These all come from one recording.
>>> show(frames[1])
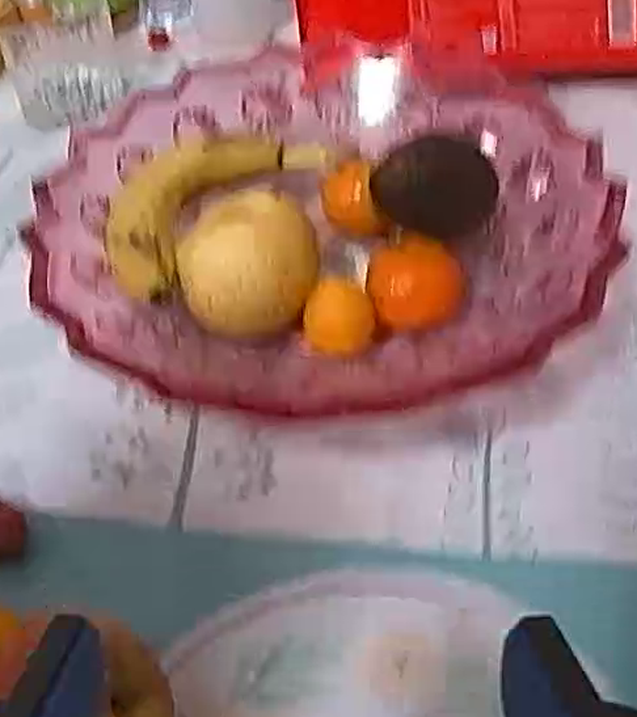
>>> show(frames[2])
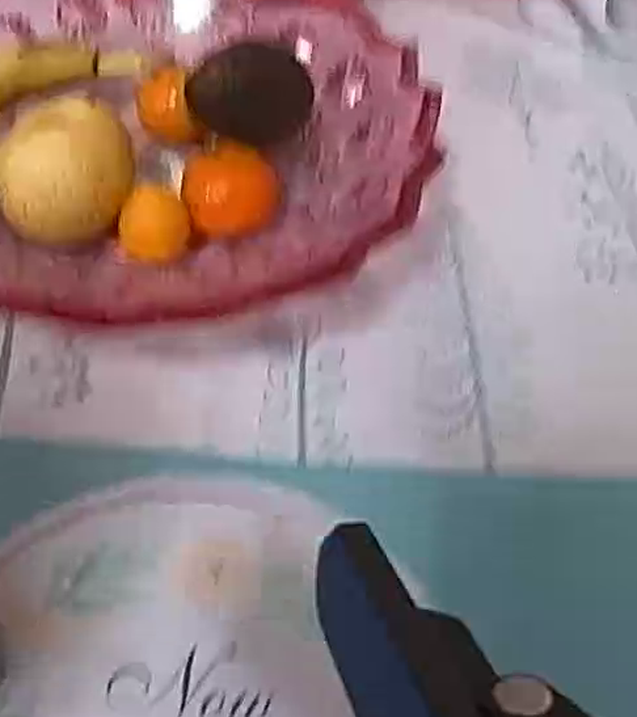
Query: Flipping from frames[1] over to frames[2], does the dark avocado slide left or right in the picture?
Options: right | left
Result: left
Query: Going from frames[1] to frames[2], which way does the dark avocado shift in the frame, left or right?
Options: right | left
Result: left
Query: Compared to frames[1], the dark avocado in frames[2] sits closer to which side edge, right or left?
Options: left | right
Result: left
